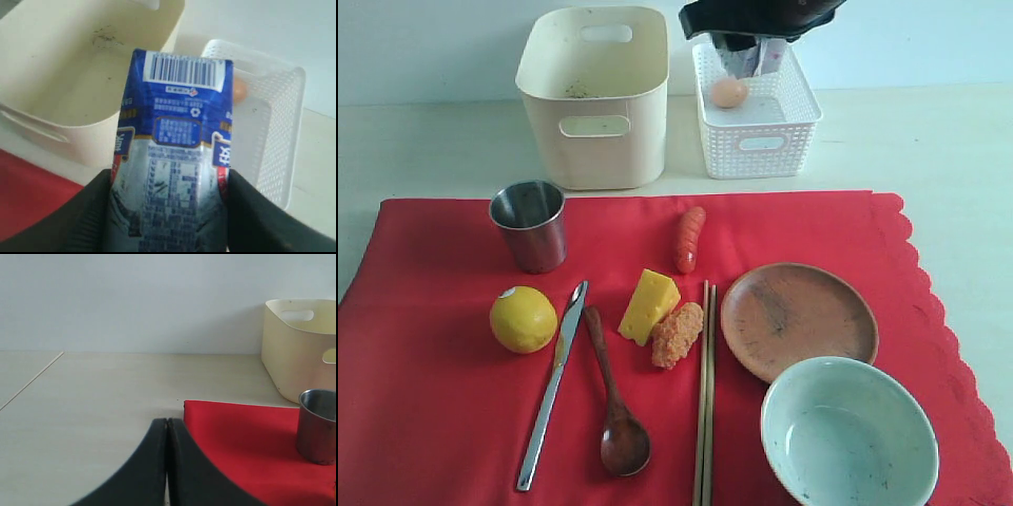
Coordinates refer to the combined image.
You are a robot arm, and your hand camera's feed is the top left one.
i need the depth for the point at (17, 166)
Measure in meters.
Around 0.349 meters.
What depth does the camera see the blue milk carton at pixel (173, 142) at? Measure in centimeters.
Around 9.1 centimeters.
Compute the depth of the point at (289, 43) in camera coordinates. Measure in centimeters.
Around 36.0 centimeters.
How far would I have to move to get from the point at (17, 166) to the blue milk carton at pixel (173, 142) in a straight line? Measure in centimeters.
Around 33.3 centimeters.
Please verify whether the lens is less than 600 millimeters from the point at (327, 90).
Yes.
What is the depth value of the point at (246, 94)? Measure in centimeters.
Around 43.5 centimeters.
